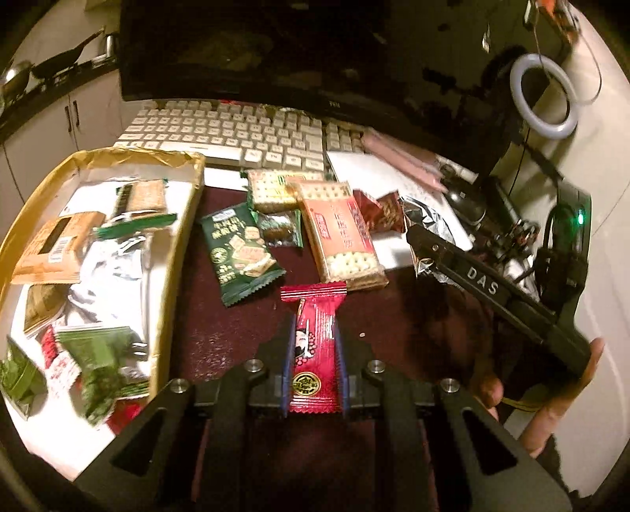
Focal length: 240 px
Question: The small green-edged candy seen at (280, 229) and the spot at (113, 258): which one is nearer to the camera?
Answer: the spot at (113, 258)

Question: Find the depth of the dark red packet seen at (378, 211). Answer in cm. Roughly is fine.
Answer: 23 centimetres

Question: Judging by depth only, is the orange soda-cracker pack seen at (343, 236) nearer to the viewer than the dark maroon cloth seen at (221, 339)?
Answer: no

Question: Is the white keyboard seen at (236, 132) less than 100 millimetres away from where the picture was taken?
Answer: no

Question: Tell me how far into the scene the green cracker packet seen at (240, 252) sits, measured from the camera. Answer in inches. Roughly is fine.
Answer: 7 inches

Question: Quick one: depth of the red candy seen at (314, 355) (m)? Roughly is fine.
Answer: 0.10 metres

